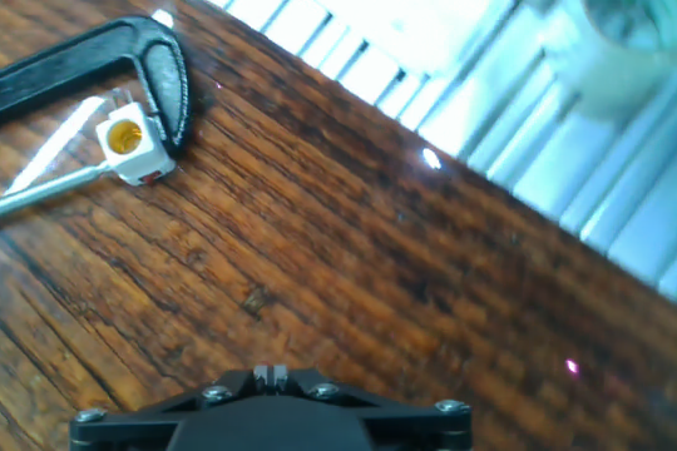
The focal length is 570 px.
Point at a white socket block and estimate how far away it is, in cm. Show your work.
Location: (134, 164)
Edge pixels: (114, 112), (149, 176)
Apparent size = √((149 - 114)² + (176 - 112)²) = 73 px
True size ≈ 5.6 cm
Distance = focal length × true size / apparent size = 570 × 5.6 / 73 = 43.7 cm
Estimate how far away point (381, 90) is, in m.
0.466
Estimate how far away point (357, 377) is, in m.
0.424
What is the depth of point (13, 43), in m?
0.519
